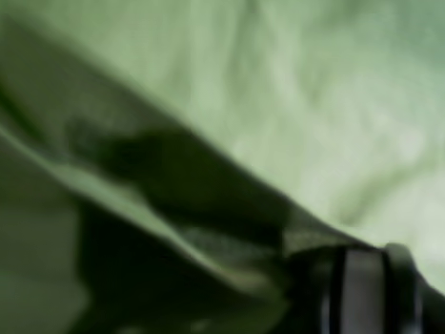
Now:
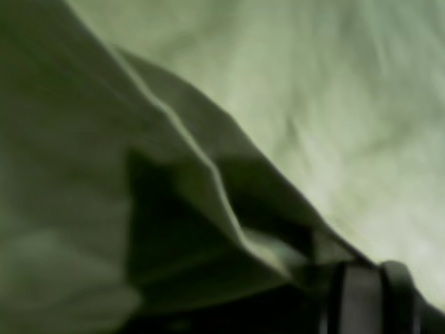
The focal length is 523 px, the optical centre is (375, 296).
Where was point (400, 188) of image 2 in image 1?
[357, 58]
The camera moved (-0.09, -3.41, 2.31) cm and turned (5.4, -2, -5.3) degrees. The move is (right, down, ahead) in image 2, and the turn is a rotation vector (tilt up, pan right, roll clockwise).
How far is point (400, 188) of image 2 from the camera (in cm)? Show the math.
Match in image 1: (357, 58)
Lens distortion: small
Without the rotation = (357, 58) rotated by (-5.4, 2, 5.3) degrees = (395, 115)
Shift in y = 115 − 188 = -73 px
Pixels from centre = 115 − 296 = -181 px
Depth = (focal length × move down − pixels from centre × move ahead) / shift = (523 × (-3.41) − (-181) × 2.31) / (-73) = (-1783.43 − (-418.11)) / (-73) = -1365.32 / (-73) = 18.7 cm
